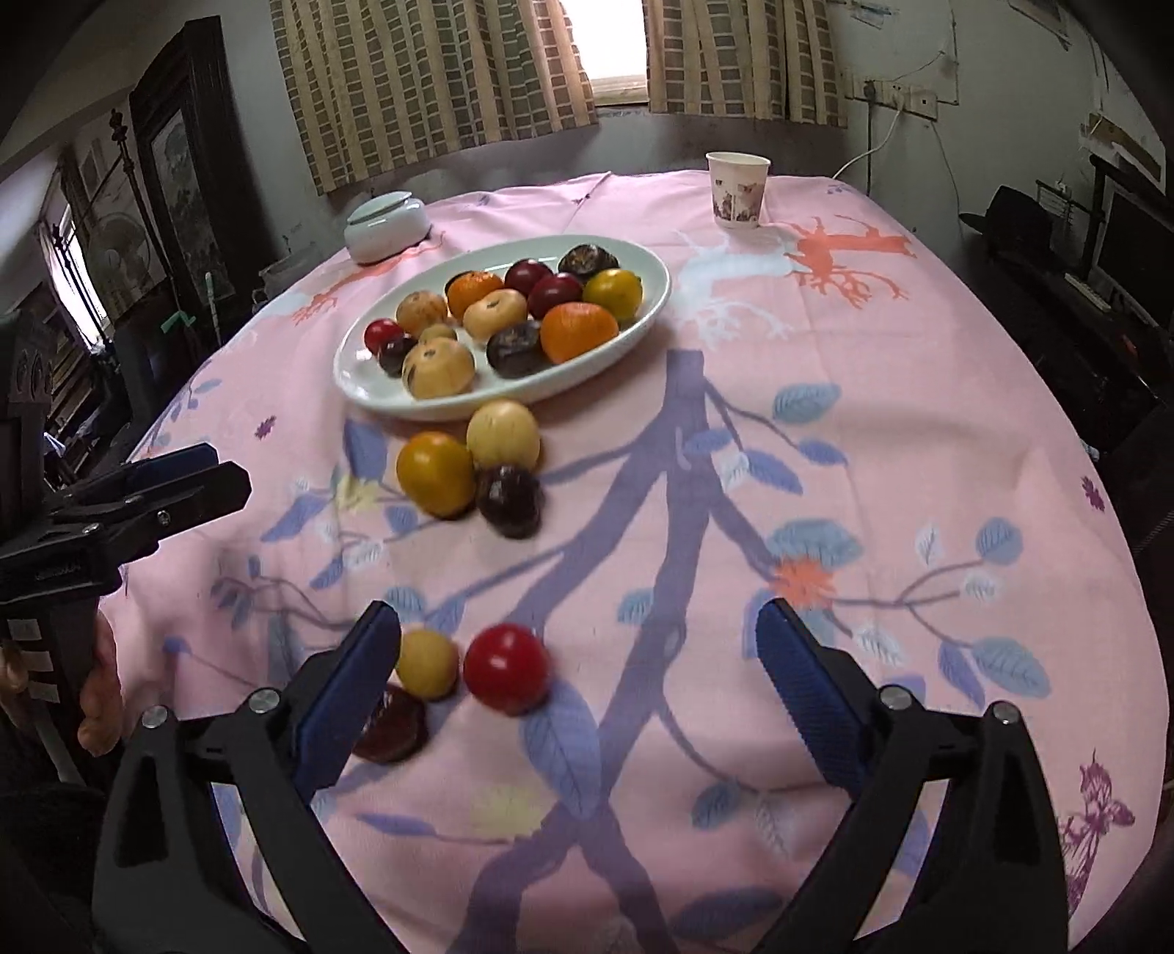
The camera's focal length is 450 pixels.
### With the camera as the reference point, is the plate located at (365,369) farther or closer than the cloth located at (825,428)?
farther

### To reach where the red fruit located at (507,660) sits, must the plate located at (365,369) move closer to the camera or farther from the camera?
closer

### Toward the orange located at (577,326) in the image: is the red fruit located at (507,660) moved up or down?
up

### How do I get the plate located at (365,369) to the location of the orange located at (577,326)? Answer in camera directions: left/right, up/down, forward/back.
16.2 centimetres to the right, then 0.2 centimetres up, then 6.6 centimetres back

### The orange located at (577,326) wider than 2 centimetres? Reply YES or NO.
YES

